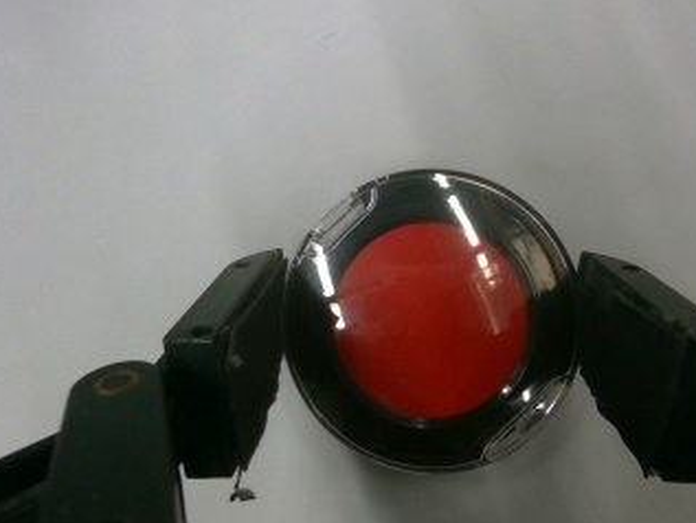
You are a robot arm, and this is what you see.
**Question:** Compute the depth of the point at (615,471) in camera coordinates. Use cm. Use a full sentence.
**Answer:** Along the camera's viewing axis, the point at (615,471) is 11.4 cm out.

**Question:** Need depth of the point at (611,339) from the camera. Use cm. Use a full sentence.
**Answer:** In camera coordinates, the point at (611,339) has a depth of 7.9 cm.

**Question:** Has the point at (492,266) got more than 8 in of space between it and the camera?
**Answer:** no

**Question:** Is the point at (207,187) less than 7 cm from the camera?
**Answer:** no

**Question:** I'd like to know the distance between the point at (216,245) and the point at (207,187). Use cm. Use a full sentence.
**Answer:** The straight-line distance between the point at (216,245) and the point at (207,187) is 1.5 cm.

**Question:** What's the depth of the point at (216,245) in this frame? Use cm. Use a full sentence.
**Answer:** In camera coordinates, the point at (216,245) has a depth of 12.5 cm.

